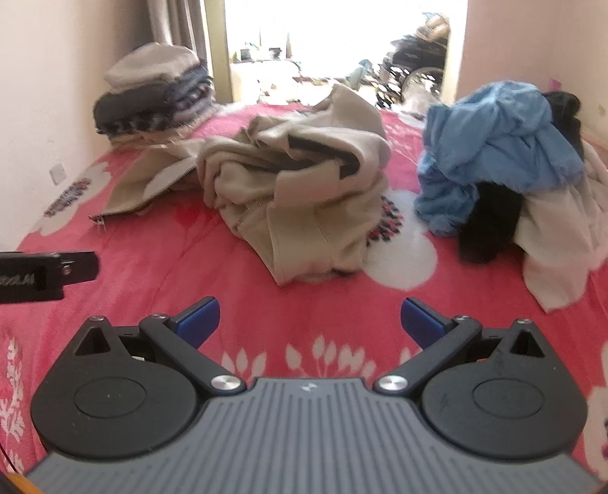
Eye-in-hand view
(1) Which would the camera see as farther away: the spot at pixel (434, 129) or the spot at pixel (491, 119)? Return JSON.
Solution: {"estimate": "spot at pixel (434, 129)"}
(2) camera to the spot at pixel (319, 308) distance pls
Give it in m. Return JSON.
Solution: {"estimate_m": 0.257}
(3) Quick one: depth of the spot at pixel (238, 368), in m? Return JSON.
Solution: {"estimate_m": 0.213}
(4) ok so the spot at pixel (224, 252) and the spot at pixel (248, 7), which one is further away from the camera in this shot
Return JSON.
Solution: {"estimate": "spot at pixel (248, 7)"}
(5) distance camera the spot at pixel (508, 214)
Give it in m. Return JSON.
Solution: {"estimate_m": 0.267}
